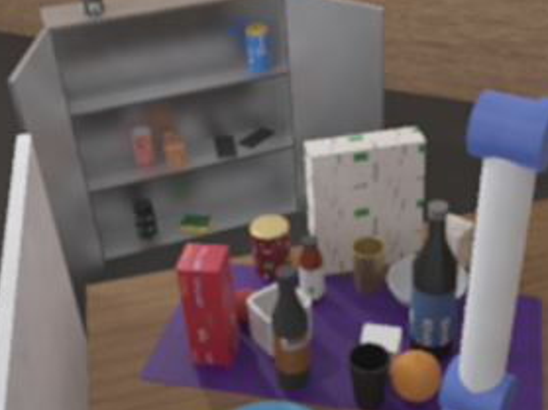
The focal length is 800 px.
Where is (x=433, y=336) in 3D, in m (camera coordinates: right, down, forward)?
(0.268, 0.221, 1.323)

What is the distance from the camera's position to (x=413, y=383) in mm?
1248

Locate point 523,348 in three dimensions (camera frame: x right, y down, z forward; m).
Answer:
(0.437, 0.251, 1.368)

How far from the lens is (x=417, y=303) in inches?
51.28

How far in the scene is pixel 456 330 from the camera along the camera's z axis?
1.418 metres

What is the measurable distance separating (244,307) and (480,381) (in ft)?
1.578

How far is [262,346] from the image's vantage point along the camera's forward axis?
1.420m

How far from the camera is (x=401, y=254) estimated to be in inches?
62.23

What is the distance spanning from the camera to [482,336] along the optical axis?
42.59 inches

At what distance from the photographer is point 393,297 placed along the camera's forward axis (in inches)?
59.32

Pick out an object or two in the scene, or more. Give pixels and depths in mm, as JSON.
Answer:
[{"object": "bottle", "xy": [291, 334], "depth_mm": 1261}, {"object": "box", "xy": [366, 195], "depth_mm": 1489}, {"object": "cup", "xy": [370, 381], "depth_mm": 1231}, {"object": "can", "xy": [270, 246], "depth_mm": 1526}]

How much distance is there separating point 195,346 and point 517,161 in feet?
2.236

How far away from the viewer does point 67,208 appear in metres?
2.497
